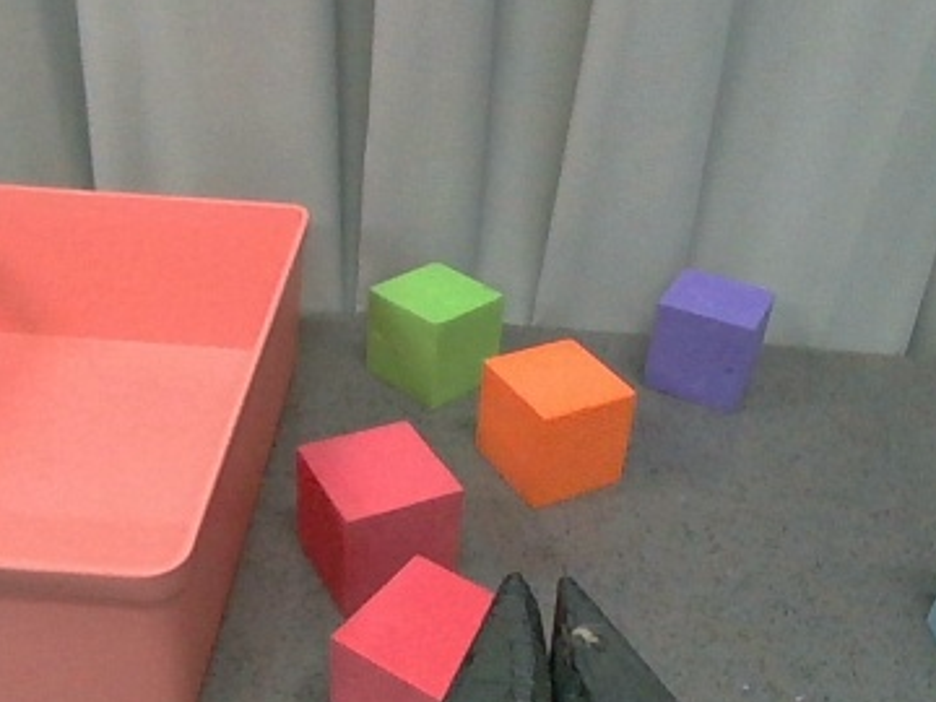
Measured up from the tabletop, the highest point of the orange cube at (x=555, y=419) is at 6.3 centimeters.
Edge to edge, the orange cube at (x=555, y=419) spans 9.5 centimeters.
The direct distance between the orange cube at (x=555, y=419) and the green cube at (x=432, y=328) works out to 11.4 centimeters.
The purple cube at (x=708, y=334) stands 6.6 centimeters high.
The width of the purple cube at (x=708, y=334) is 6.3 centimeters.
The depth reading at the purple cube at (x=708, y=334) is 63.6 centimeters.
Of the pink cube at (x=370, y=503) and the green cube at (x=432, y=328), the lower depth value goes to the pink cube.
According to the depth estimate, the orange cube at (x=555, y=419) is 53.3 centimeters from the camera.
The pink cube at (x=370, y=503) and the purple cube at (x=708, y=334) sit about 27.6 centimeters from each other.
